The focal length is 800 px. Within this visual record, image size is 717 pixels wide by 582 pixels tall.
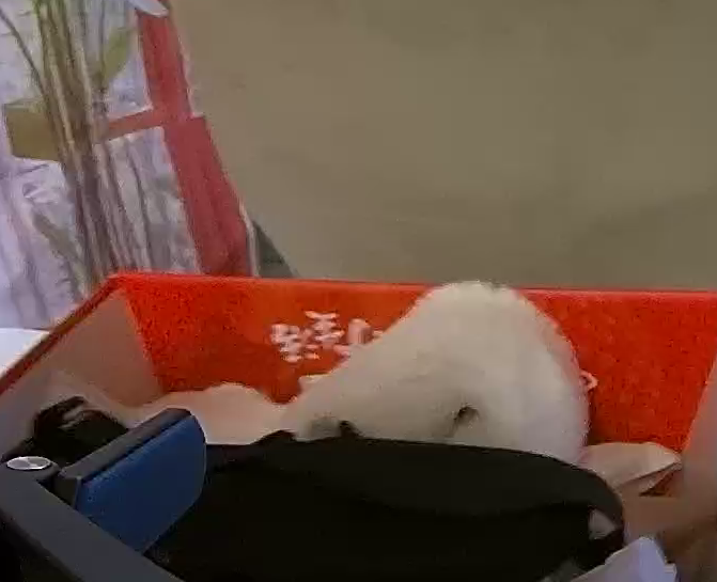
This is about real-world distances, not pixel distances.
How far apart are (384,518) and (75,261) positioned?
1.965ft

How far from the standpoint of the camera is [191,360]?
1.347 ft

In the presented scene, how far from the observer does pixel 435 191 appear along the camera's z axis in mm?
390

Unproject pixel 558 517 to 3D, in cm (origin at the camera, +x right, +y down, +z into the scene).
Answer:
(5.5, 6.5, 21.4)

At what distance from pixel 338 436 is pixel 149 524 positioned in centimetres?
18.9

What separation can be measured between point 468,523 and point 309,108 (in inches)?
9.28

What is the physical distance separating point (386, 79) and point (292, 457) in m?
0.177

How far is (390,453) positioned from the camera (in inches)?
10.34

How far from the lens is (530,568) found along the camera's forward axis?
0.202 m

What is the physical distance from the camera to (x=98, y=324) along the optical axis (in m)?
0.391

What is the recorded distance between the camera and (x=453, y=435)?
0.290 meters

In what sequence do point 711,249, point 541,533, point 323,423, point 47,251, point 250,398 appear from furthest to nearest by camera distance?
point 47,251 > point 250,398 > point 711,249 > point 323,423 > point 541,533

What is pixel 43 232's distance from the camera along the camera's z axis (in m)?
0.709

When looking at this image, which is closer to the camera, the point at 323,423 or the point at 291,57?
the point at 323,423

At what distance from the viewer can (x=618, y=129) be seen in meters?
0.325

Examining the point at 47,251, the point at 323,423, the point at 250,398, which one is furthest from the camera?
the point at 47,251

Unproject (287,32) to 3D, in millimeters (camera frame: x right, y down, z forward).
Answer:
(-35, -119, 356)

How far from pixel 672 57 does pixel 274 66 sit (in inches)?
7.44

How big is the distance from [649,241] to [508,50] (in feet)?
0.394

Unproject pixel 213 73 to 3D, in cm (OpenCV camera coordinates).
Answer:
(-7.9, -11.4, 40.8)

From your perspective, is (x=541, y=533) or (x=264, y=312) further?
(x=264, y=312)

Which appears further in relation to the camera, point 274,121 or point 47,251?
point 47,251

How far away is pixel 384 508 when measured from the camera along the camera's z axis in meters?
0.234
